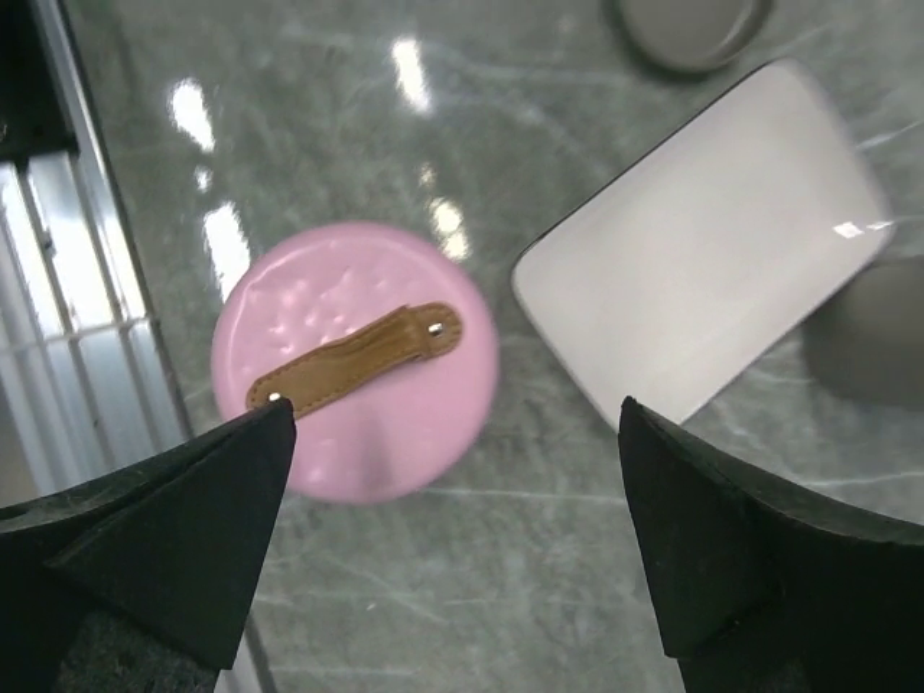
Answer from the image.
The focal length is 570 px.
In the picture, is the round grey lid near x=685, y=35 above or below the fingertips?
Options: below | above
above
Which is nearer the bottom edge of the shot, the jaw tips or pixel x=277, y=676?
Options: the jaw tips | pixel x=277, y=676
pixel x=277, y=676
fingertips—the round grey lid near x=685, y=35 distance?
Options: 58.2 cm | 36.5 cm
36.5 cm
